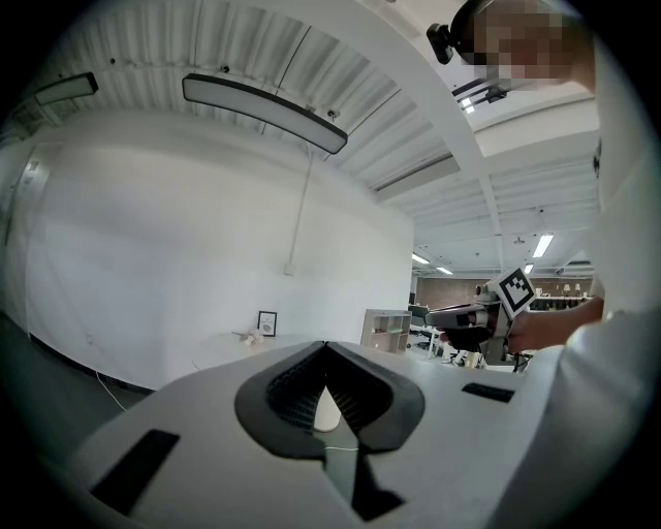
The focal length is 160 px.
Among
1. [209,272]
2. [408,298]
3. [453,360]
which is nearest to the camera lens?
[209,272]

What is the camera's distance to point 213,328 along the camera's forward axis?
3.317 feet

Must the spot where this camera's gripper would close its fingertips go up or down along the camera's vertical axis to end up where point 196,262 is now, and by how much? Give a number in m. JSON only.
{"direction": "up", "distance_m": 0.058}

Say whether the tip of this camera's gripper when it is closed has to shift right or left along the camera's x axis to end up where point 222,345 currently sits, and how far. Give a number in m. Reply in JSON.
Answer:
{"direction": "left", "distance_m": 0.702}

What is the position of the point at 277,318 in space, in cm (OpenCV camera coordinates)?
(-46.4, 48.8, 129.1)

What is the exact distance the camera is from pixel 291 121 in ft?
2.681

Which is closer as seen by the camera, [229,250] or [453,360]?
[229,250]

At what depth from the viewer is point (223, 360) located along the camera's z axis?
67.0cm

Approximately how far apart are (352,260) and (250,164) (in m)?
1.456

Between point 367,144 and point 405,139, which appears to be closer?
point 405,139

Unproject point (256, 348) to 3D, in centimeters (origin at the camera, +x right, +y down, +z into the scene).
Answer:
(-49.2, 57.3, 91.3)

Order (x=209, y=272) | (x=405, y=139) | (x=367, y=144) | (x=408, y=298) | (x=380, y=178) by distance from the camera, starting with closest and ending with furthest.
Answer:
(x=209, y=272) < (x=405, y=139) < (x=367, y=144) < (x=380, y=178) < (x=408, y=298)

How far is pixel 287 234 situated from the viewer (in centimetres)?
139.4

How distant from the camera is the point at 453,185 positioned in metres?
1.517

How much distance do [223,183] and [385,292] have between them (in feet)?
7.269

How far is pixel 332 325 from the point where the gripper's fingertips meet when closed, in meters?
1.587

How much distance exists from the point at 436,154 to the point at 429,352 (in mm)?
3993

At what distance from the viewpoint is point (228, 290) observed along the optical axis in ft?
3.623

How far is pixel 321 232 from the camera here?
5.189 ft

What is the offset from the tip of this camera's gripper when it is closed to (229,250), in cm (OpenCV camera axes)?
(-81.4, -15.8, 101.7)

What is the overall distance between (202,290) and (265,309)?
0.532m

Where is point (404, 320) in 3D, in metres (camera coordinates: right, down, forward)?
(1.098, 0.848, 2.097)

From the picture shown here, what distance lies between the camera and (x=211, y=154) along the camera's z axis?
1.028 metres

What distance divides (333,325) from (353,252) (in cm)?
85.2

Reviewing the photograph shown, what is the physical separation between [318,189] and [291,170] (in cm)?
34.4

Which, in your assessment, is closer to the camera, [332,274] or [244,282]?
[244,282]

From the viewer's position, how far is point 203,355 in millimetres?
638
